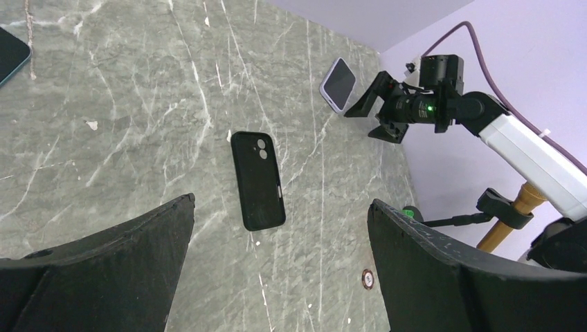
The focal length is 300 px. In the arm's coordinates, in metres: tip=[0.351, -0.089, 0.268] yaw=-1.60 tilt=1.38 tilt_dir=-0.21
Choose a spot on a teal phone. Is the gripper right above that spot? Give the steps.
Teal phone: pixel (15, 51)
Where the gripper would land: (127, 252)
Error right in the picture ≈ -0.146 m
Error up in the picture ≈ 0.173 m
Picture right, in the arm's axes = (cos(yaw), sin(yaw)) = (cos(-1.60), sin(-1.60)) = (-0.029, -1.000)
Picture up, in the arm's axes = (-sin(yaw), cos(yaw)) = (1.000, -0.029)
Move = error right · picture right + error up · picture up = -0.146 · (-0.029, -1.000) + 0.173 · (1.000, -0.029) = (0.177, 0.141) m
Goal = tip + move = (0.351, -0.089) + (0.177, 0.141) = (0.528, 0.052) m
Length of the move = √(0.177² + 0.141²) = 0.226 m
Lined up (within 0.02 m)? 0.226 ≥ 0.02, so no
